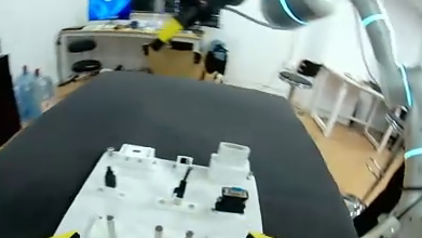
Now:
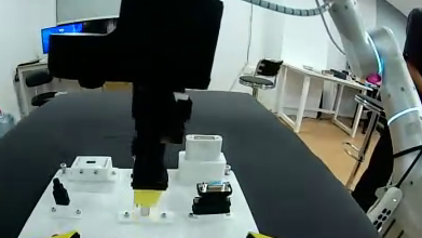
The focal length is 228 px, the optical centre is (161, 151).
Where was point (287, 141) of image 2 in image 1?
[308, 157]
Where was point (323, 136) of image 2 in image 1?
[350, 147]
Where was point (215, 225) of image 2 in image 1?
[230, 221]
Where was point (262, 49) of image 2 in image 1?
[306, 47]
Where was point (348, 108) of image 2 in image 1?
[380, 122]
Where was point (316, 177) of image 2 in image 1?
[324, 196]
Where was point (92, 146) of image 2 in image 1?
[135, 132]
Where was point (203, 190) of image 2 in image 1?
[225, 193]
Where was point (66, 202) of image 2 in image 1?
[113, 185]
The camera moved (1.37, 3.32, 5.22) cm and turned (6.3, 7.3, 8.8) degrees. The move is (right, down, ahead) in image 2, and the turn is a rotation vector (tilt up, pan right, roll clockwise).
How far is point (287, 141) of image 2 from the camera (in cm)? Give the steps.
In image 1: (308, 157)
Lens distortion: too large to triangulate
Estimated depth ~ 42.4 cm
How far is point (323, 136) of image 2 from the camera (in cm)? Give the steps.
In image 1: (350, 147)
Lens distortion: too large to triangulate
Estimated depth ~ 226.8 cm
